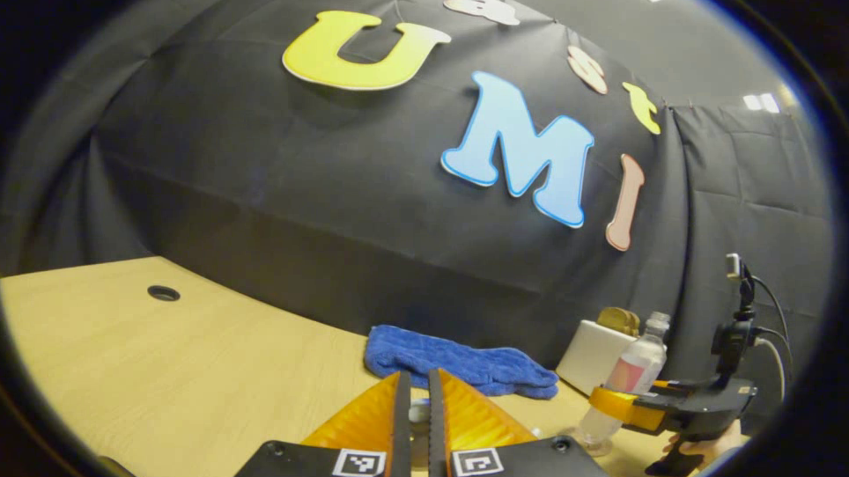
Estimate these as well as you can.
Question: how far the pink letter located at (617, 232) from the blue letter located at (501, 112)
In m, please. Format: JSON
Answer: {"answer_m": 0.480}

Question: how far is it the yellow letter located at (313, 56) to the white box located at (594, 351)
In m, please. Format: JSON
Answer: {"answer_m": 0.961}

